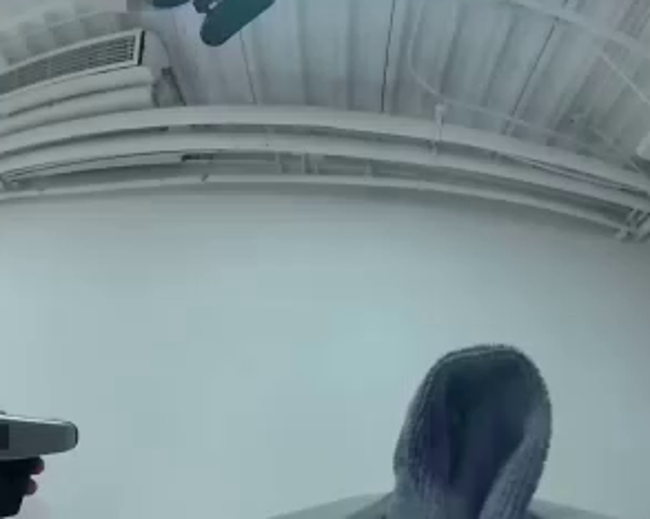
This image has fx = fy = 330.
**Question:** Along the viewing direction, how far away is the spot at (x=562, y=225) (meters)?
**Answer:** 1.766 meters

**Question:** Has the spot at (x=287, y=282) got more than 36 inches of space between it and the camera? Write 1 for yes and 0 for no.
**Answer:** 1

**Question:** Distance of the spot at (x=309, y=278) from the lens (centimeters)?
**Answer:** 170.4 centimeters

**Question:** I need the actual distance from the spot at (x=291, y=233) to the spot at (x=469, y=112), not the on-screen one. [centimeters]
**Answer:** 116.9 centimeters

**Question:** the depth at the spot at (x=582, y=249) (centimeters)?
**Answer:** 166.4 centimeters

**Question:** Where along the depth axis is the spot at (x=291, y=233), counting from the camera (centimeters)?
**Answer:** 185.5 centimeters

